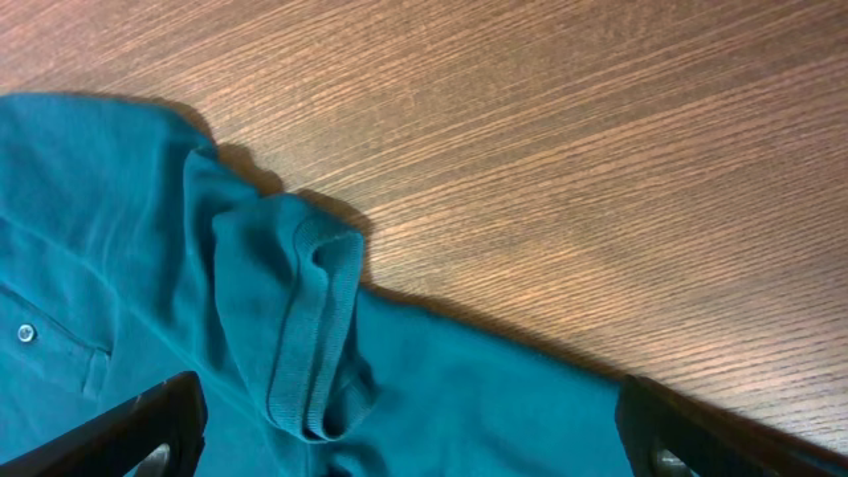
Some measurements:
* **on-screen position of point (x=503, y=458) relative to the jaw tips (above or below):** below
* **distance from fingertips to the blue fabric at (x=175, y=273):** 214 millimetres
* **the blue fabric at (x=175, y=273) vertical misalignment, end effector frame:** down: 53 millimetres
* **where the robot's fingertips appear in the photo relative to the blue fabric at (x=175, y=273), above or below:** below
